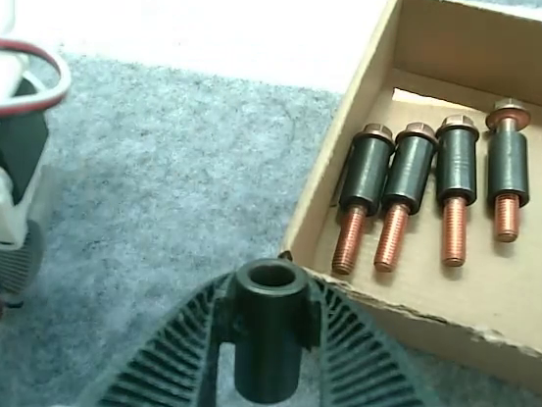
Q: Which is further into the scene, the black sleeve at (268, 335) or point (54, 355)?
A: point (54, 355)
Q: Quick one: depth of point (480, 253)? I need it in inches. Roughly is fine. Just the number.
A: 8
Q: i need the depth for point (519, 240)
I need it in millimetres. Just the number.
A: 196
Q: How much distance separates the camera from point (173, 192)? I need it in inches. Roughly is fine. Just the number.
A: 9
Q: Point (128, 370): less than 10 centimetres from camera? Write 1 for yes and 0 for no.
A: 1
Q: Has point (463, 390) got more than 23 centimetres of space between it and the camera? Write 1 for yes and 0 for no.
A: 0
